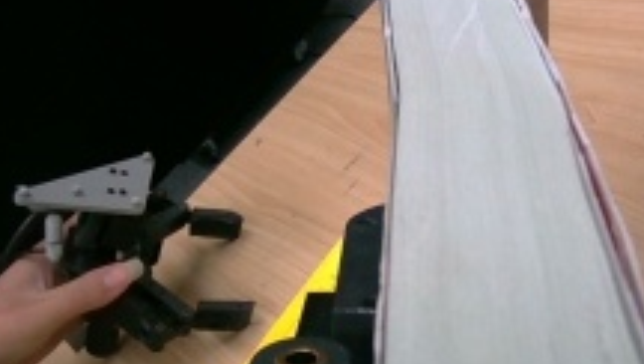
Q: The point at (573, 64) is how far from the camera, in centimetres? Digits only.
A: 46.7
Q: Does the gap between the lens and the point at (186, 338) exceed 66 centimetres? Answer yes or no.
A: No
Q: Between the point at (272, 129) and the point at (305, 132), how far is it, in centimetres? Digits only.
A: 4.6
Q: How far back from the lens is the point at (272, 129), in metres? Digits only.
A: 0.625
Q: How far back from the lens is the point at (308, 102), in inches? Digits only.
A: 24.5
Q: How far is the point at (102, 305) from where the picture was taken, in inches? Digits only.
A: 17.3
